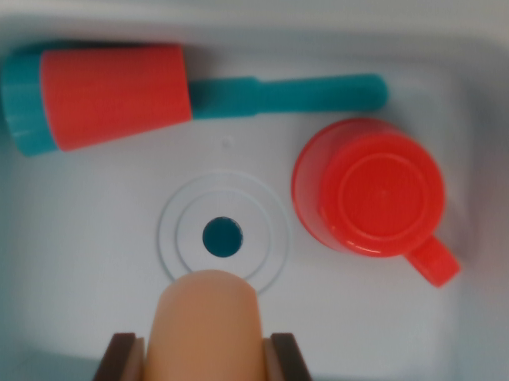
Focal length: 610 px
Q1. Range to the pale blue moulded plastic sink? Use centimeters. Roughly is fine. Digits only.
A1. 27

Q2. I'd like the distance from the camera to the drain. Use centimeters. Roughly is fine. Digits only.
A2. 27

